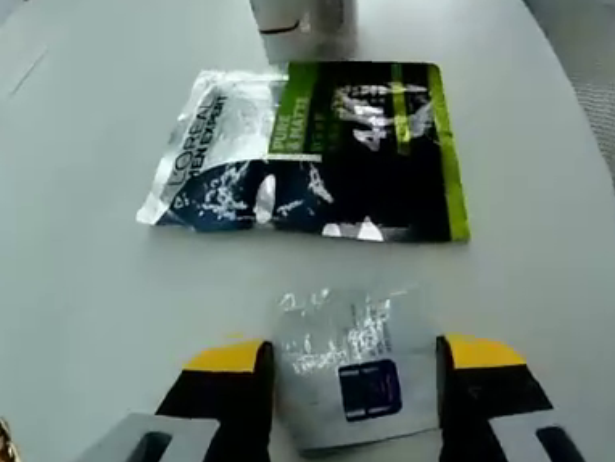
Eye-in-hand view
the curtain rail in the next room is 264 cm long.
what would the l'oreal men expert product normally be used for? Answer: men's skin care
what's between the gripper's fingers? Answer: a small silvery-white packet
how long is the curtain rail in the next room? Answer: the curtain rail is 264 cm long.
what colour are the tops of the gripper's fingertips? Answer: yellow
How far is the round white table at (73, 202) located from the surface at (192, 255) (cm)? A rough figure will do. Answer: 10 cm
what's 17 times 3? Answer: 51
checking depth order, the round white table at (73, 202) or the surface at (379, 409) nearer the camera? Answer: the surface at (379, 409)
